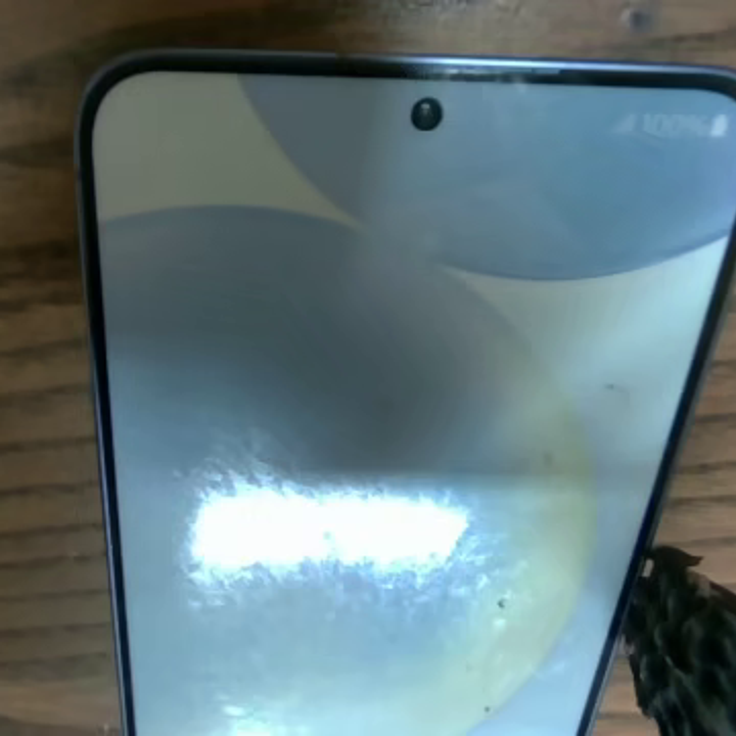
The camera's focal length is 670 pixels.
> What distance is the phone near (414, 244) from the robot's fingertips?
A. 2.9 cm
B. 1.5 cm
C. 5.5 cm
C. 5.5 cm
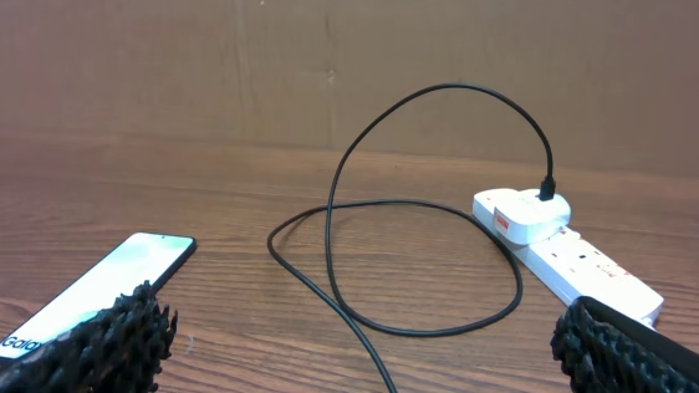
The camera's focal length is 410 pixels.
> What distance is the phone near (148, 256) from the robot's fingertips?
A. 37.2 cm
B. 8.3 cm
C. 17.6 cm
A. 37.2 cm
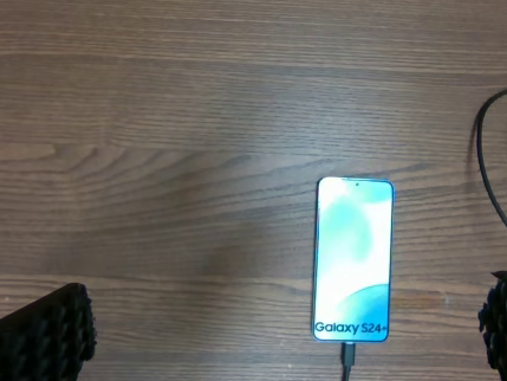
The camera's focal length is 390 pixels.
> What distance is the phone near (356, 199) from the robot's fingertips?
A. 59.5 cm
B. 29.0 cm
B. 29.0 cm
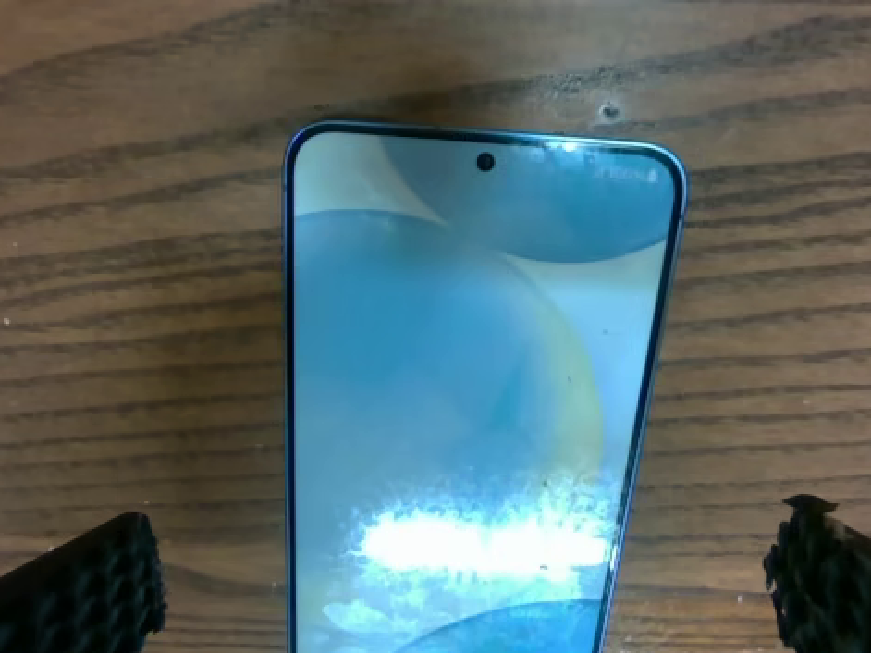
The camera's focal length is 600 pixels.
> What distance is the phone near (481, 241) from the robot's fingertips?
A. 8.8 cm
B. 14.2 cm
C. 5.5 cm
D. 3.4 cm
C. 5.5 cm
